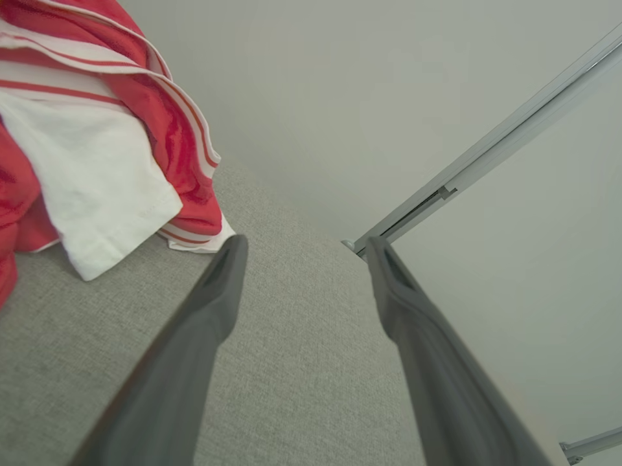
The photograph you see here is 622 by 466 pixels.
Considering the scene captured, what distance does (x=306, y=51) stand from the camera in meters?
0.583

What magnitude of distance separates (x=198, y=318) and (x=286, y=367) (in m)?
0.179

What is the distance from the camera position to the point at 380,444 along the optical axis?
0.249 metres

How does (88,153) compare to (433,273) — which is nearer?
(88,153)

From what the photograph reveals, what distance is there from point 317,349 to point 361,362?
0.180 feet

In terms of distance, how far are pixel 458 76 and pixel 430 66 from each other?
5.6cm

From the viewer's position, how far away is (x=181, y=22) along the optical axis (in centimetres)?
58.4

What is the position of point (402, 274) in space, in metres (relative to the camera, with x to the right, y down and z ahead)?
(0.025, 0.011, 0.085)

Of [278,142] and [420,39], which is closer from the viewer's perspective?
[420,39]

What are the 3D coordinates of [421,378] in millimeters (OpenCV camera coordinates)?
(23, 30, 66)

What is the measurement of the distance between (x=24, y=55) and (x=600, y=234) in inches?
37.73

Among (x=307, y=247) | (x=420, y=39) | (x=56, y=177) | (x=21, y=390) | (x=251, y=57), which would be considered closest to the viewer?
(x=21, y=390)

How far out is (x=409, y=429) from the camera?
0.281 meters

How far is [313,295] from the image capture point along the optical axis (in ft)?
1.027

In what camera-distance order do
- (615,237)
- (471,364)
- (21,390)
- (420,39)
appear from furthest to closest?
1. (615,237)
2. (420,39)
3. (21,390)
4. (471,364)

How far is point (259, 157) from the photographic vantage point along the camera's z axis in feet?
2.300

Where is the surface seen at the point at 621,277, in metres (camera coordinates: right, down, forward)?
(0.747, 0.109, 0.724)

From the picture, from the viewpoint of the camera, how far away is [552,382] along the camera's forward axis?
0.921 meters

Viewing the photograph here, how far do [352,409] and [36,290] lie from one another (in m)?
0.224

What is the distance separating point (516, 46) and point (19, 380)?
74.8 cm

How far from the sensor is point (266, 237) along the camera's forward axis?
0.325 meters

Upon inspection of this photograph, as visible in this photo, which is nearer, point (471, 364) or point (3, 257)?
point (471, 364)

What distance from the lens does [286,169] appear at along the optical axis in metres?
0.707
